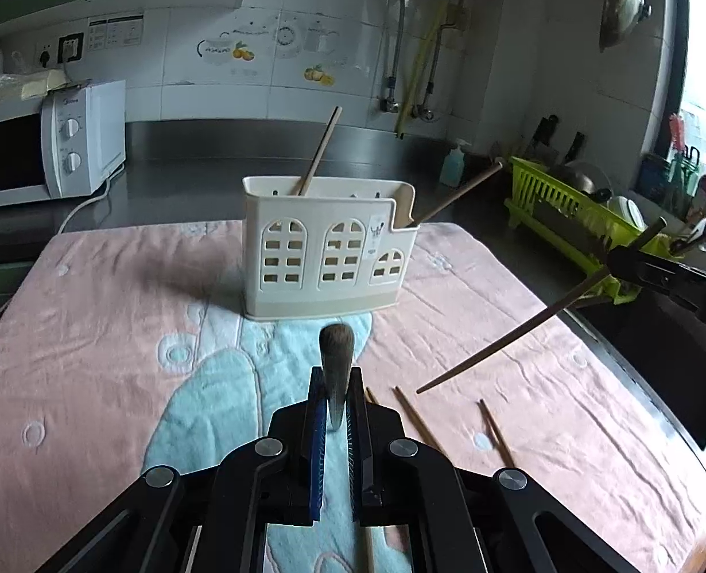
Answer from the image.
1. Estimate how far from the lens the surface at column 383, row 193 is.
It's 41.3 centimetres away.
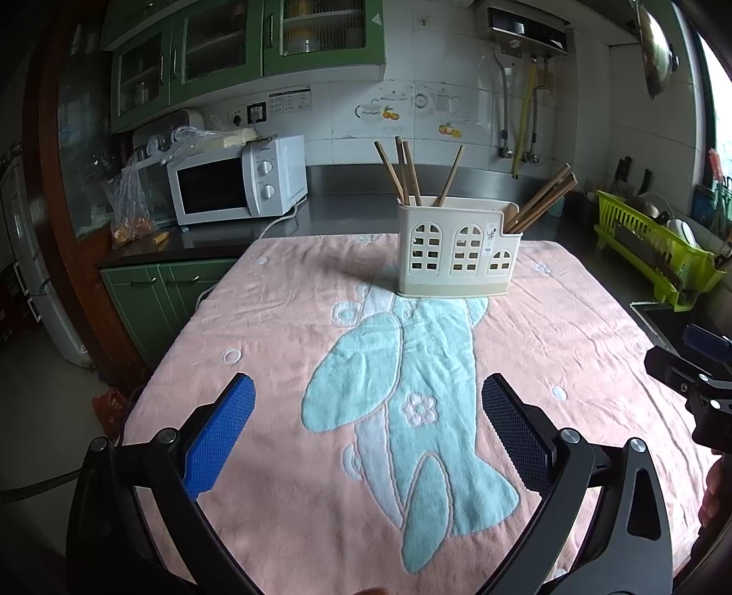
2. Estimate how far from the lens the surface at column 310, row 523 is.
It's 16.8 centimetres away.
